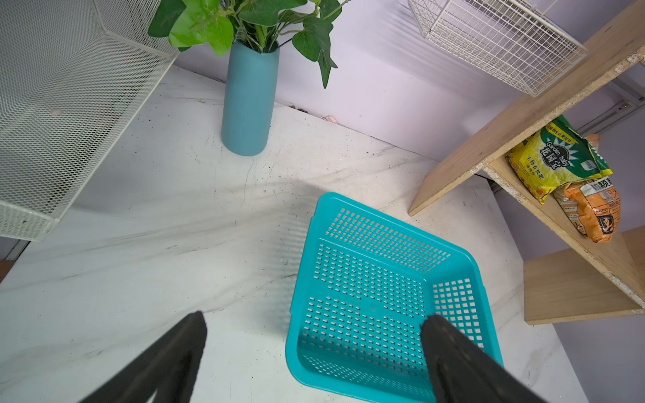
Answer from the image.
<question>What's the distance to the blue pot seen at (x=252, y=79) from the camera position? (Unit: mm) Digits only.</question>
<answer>358</answer>
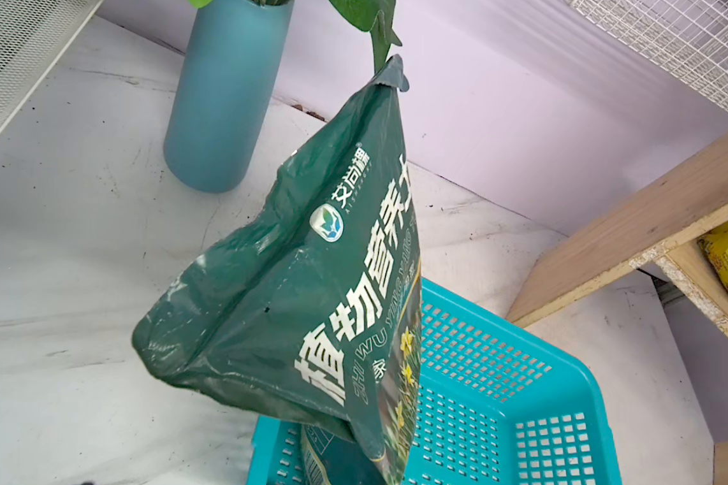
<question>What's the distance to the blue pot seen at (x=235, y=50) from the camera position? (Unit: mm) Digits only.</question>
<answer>361</answer>
